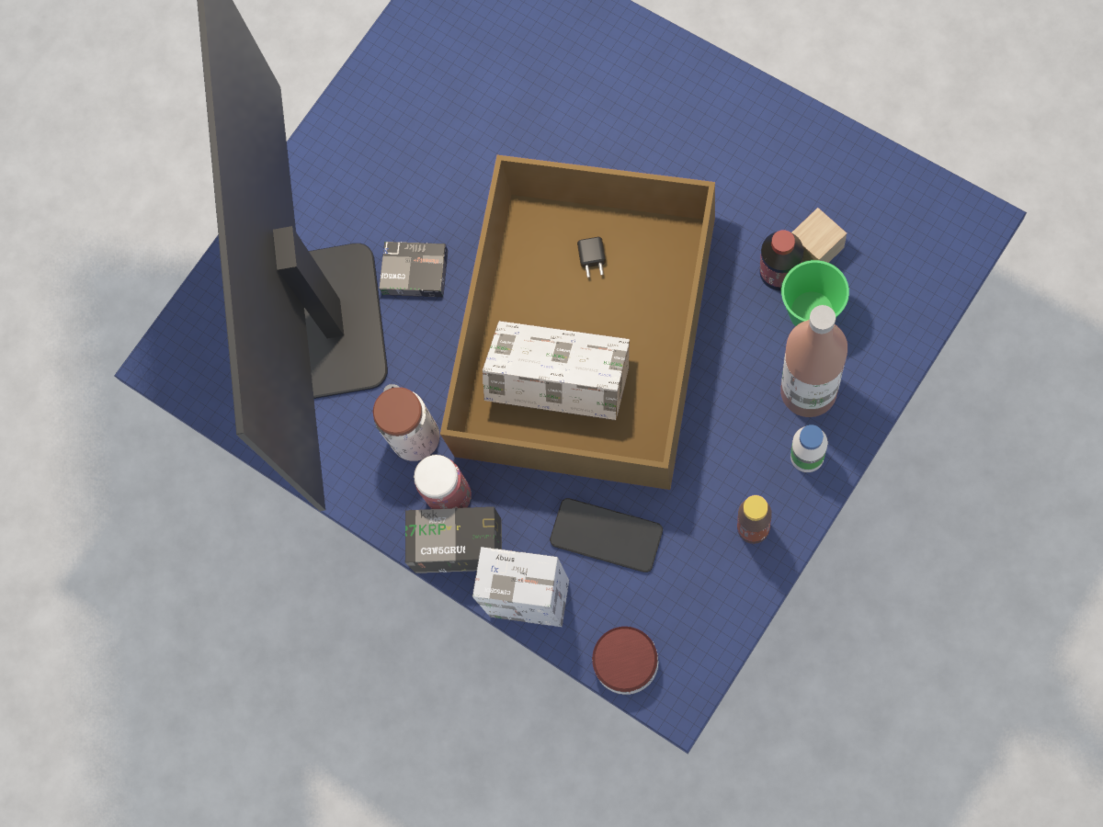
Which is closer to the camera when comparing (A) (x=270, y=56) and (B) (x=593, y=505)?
(B) (x=593, y=505)

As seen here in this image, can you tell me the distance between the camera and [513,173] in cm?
224.4

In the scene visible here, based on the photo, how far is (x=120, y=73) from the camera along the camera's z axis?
3161 millimetres

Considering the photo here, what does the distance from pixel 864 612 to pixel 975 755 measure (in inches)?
11.48

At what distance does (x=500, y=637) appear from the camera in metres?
2.784

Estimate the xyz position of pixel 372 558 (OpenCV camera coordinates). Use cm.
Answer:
(-31.4, 25.4, 284.4)

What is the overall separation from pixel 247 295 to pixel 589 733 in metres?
1.181

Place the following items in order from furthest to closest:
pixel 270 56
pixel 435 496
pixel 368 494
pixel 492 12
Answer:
pixel 270 56 > pixel 492 12 > pixel 368 494 > pixel 435 496

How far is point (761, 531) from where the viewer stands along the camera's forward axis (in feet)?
6.830

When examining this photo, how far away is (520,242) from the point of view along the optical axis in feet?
7.542

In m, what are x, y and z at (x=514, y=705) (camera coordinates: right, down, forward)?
(-0.063, 0.496, 2.750)

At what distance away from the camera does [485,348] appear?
7.415ft

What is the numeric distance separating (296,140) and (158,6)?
0.990m

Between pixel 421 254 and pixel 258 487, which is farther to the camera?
pixel 258 487

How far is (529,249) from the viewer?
2.294 meters

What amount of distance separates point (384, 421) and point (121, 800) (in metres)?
1.069

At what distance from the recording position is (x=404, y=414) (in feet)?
6.895
